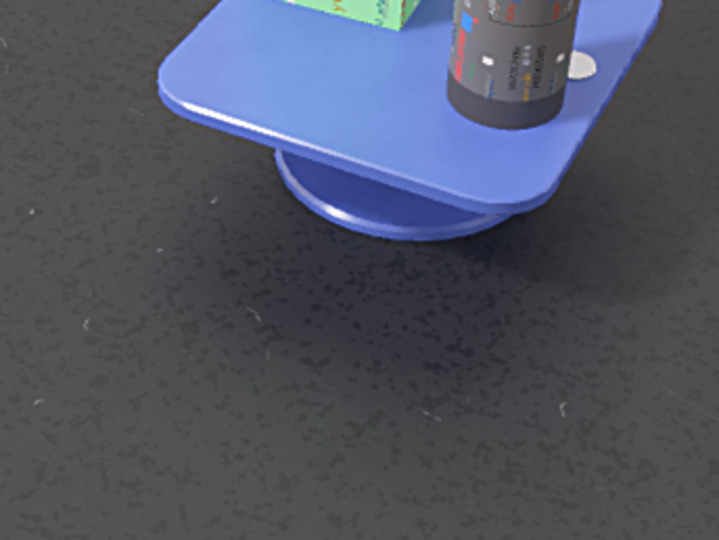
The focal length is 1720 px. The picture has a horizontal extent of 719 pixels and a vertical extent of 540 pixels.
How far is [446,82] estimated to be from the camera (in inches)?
29.65

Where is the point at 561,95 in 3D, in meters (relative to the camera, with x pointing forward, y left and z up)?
(0.733, -0.085, 0.074)

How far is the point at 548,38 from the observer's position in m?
0.702

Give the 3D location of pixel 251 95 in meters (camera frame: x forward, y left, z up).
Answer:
(0.739, 0.046, 0.075)

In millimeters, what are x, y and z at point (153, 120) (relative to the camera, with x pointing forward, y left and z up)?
(839, 100, 73)

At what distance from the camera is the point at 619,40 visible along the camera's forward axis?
785mm

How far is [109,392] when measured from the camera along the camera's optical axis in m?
0.699

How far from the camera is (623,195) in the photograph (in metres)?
0.815

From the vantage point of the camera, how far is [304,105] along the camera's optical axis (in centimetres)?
73.5

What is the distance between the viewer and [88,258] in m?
0.760

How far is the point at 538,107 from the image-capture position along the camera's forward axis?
72.5 cm

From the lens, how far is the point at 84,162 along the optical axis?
2.663 ft
